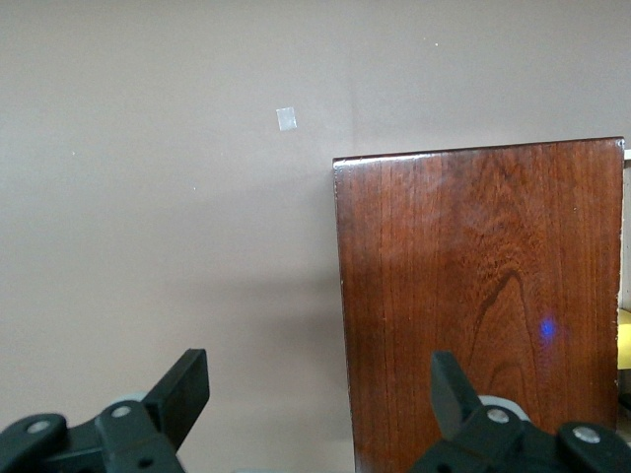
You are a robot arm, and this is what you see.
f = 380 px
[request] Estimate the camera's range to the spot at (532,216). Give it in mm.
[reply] 344 millimeters
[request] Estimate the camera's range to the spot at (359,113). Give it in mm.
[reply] 536 millimeters
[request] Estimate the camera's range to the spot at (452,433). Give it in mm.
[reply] 119 millimeters
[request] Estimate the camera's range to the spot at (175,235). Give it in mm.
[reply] 564 millimeters
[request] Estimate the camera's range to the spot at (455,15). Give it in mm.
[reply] 517 millimeters
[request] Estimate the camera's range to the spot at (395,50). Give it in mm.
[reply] 524 millimeters
